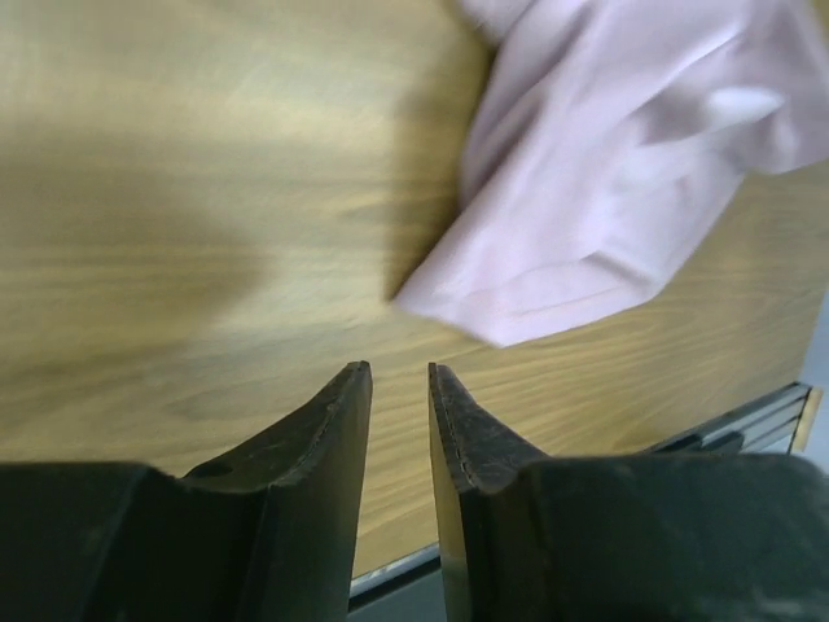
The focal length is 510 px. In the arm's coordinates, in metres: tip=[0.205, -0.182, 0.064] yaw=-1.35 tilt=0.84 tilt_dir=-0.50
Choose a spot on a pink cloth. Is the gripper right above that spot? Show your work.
Pink cloth: at (640, 128)
Going straight down, the gripper lands at: (309, 323)
Error right in the image ≈ 0.185 m
Error up in the image ≈ 0.076 m
Image right, in the arm's axes = (cos(yaw), sin(yaw)) = (cos(-1.35), sin(-1.35)) = (0.219, -0.976)
Image up, in the arm's axes = (-sin(yaw), cos(yaw)) = (0.976, 0.219)
Move = error right × image right + error up × image up = 0.185 × (0.219, -0.976) + 0.076 × (0.976, 0.219) = (0.115, -0.164) m
New position = tip + move = (0.205, -0.182) + (0.115, -0.164) = (0.320, -0.346) m
Length of the move = √(0.115² + (-0.164)²) = 0.200 m
Lined up (within 0.02 m)? 0.200 ≥ 0.02, so no
